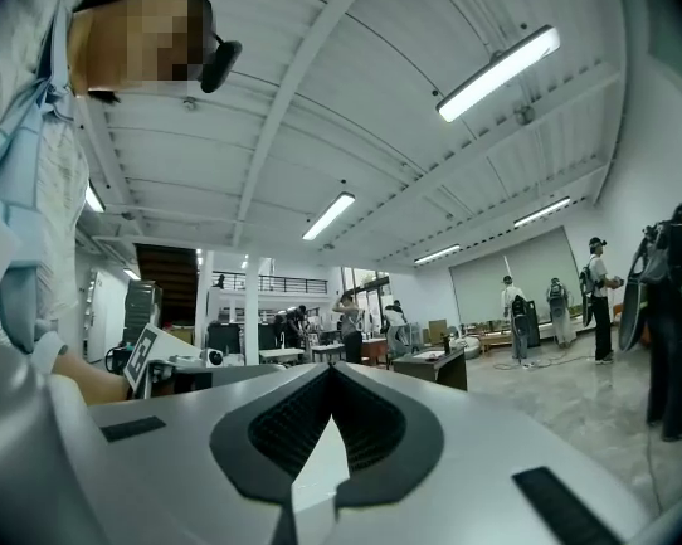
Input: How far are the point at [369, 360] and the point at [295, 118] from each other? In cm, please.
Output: Just about 477.9 centimeters.
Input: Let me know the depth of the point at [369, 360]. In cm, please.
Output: It's about 437.3 centimeters away.
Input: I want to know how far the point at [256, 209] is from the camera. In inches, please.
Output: About 107.1 inches from the camera.
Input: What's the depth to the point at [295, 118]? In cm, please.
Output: I'd estimate 144.4 centimeters.
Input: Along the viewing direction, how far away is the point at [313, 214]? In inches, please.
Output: That's 120.2 inches.
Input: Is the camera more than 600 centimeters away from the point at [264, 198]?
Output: no
